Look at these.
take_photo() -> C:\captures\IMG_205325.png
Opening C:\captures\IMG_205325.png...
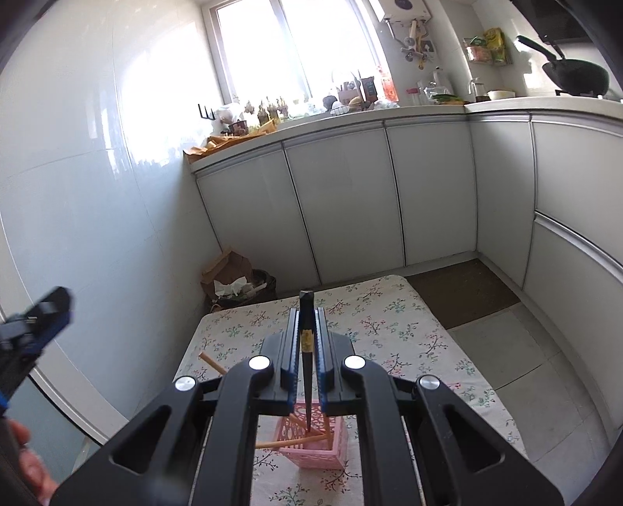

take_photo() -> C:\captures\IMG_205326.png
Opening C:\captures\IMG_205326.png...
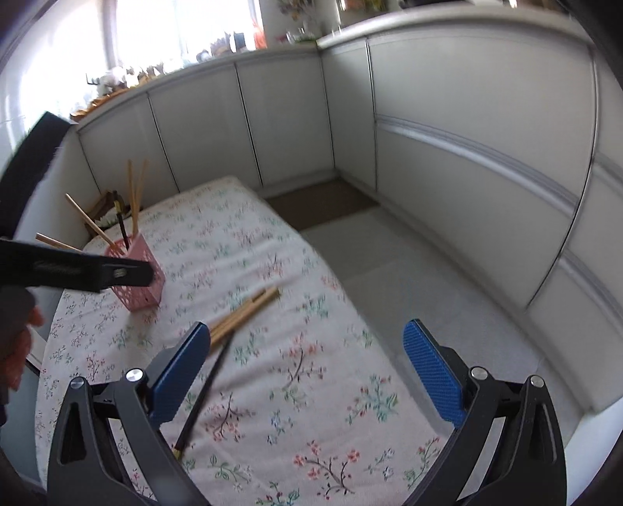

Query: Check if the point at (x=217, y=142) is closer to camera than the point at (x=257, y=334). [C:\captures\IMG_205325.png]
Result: No
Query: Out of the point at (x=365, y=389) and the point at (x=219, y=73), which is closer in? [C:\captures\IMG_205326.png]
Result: The point at (x=365, y=389)
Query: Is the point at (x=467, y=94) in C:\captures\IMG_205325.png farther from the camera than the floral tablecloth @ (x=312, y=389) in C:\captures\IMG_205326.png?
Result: Yes
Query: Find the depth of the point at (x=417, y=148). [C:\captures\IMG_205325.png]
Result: Roughly 0.810 m
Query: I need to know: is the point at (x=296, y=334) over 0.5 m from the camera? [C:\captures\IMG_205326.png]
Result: No
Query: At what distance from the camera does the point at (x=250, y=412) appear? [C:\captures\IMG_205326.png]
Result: Roughly 0.189 m
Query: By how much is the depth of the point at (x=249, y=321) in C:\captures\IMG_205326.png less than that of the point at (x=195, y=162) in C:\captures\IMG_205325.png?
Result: 0.583 m
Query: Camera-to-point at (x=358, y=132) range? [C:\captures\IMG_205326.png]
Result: Roughly 0.892 m
